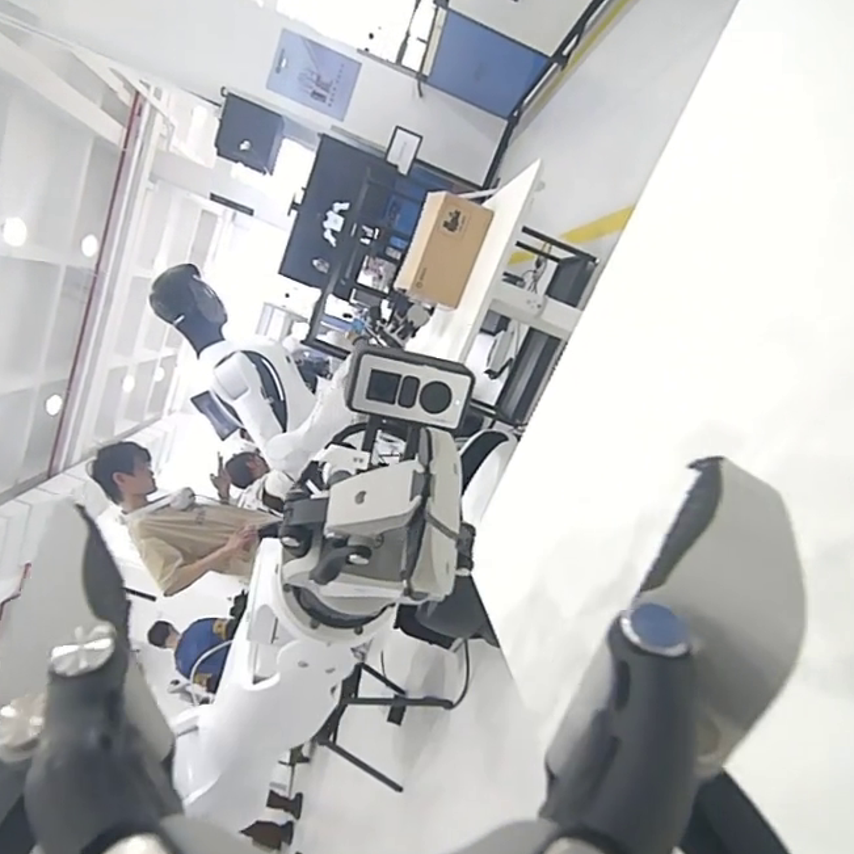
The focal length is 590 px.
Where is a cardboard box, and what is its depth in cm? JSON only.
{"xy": [451, 228], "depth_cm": 183.0}
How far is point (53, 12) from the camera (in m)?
3.304
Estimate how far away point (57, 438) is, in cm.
533.2
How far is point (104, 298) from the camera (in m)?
5.031
